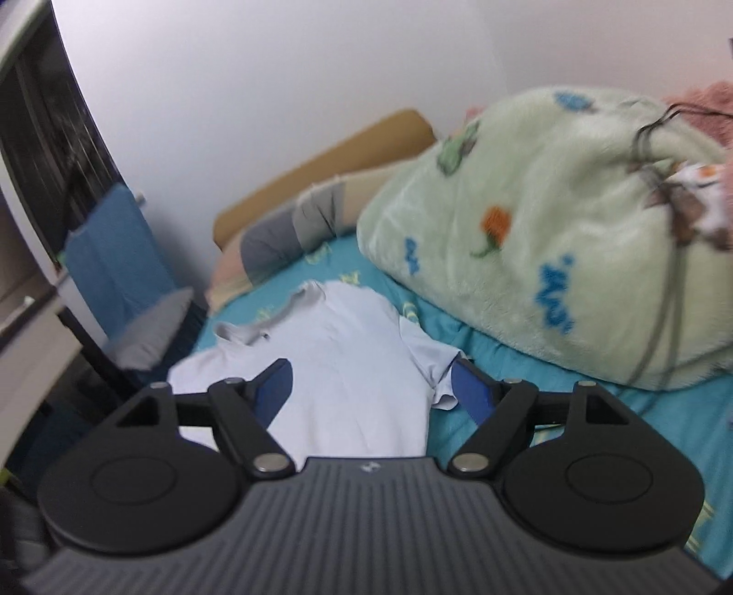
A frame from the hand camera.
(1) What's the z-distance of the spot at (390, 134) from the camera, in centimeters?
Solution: 103.8
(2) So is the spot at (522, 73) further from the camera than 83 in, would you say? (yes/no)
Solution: No
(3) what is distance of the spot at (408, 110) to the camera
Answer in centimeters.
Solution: 106.7
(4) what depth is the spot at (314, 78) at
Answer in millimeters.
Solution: 1006
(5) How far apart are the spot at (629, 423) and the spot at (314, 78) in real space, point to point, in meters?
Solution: 1.234
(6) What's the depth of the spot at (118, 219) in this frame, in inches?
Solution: 39.8
